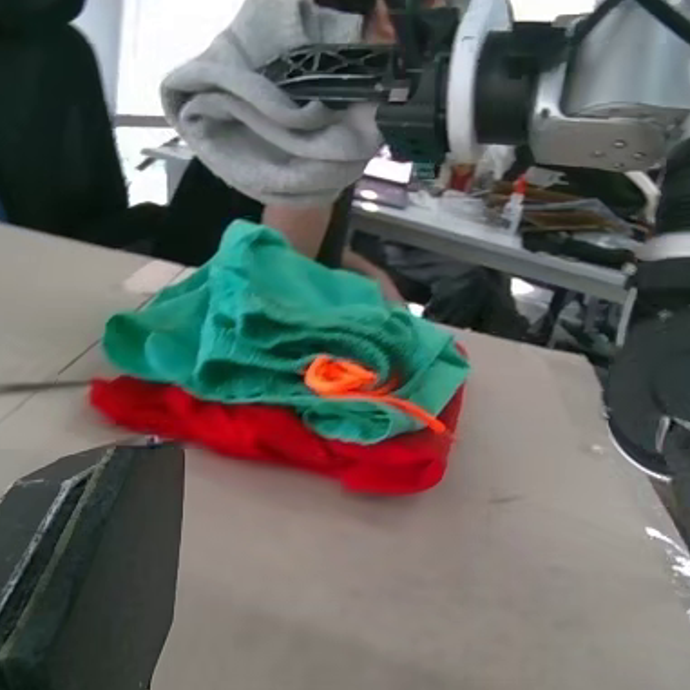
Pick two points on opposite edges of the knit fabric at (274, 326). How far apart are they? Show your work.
Physical size ≈ 17.7 cm
Opposite edges: (163, 289), (457, 387)
Size in the image = √((457 − 163)² + (387 − 289)²) = 310 px
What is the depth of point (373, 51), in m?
0.29
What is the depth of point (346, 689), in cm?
24.4
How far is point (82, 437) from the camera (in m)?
0.36
